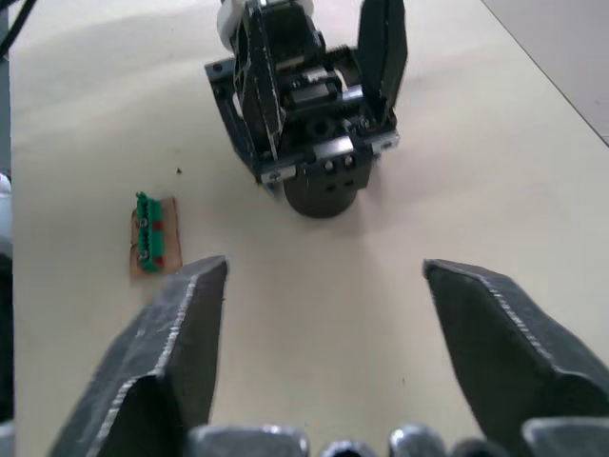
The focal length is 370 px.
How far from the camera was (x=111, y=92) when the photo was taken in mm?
287

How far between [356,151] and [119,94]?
21.2 centimetres

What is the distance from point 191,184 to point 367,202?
0.116 m

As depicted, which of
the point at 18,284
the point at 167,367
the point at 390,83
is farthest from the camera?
the point at 18,284

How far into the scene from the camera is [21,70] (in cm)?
29.8

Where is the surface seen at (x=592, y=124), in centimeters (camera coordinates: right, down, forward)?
(19.6, -6.9, 25.6)

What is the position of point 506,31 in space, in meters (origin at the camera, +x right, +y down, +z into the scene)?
(0.161, -0.155, 0.300)

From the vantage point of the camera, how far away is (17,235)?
0.232 meters

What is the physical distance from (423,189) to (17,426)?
25.9 cm

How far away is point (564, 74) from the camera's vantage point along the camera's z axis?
0.276 metres

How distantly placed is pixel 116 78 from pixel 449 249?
0.916ft

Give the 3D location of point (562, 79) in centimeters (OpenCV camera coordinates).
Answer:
(18.9, -10.7, 27.4)

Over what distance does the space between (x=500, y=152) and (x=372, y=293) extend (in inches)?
5.22

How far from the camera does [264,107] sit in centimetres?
15.8

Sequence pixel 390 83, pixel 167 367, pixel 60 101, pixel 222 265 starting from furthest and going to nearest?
pixel 60 101
pixel 390 83
pixel 222 265
pixel 167 367

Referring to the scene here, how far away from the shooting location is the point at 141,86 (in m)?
0.290

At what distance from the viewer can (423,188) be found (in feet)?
0.787

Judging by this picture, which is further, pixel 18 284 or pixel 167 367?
pixel 18 284

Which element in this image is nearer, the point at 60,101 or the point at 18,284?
the point at 18,284

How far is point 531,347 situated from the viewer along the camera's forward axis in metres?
0.063

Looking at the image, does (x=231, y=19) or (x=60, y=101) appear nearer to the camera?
(x=231, y=19)

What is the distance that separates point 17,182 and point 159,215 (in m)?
0.110

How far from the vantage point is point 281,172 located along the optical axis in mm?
180
